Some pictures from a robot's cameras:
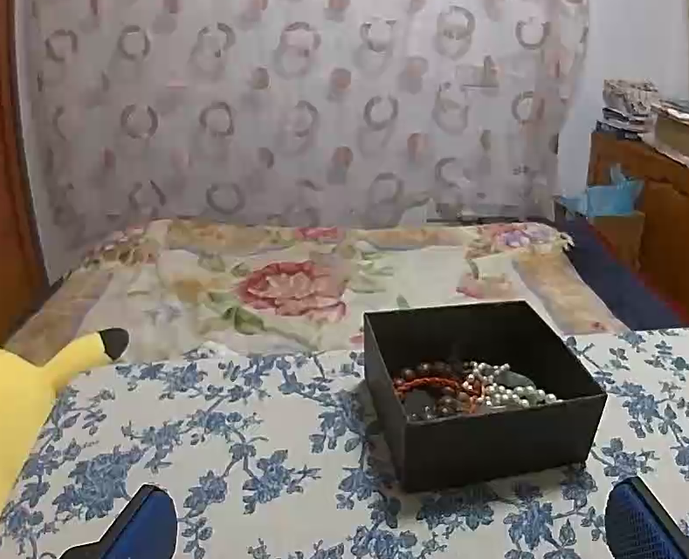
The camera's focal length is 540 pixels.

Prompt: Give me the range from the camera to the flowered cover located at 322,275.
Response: Estimated at 1.28 meters.

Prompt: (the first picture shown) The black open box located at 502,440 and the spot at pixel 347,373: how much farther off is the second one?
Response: 0.13 meters, approximately.

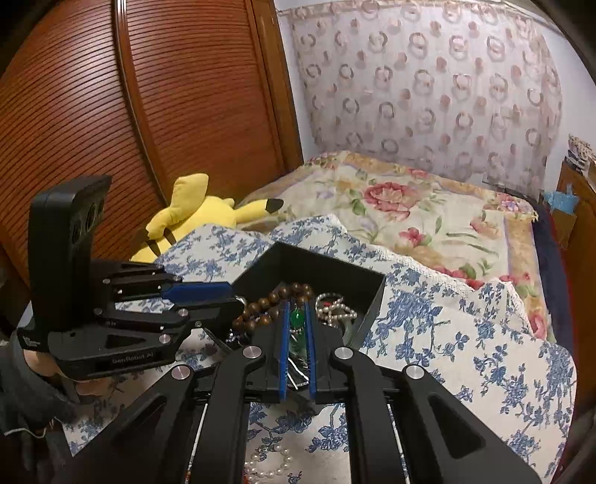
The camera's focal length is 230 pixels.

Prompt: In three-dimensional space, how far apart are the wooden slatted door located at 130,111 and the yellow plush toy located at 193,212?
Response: 0.51 meters

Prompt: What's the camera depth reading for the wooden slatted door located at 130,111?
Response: About 0.56 meters.

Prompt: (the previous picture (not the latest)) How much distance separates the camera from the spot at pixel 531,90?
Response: Approximately 2.07 meters.

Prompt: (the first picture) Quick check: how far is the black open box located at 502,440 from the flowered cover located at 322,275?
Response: ~1.00 meters

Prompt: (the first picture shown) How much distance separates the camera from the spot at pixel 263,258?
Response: The camera is 1.38 meters from the spot at pixel 263,258.

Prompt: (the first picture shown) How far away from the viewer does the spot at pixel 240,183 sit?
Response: Its depth is about 2.15 meters.

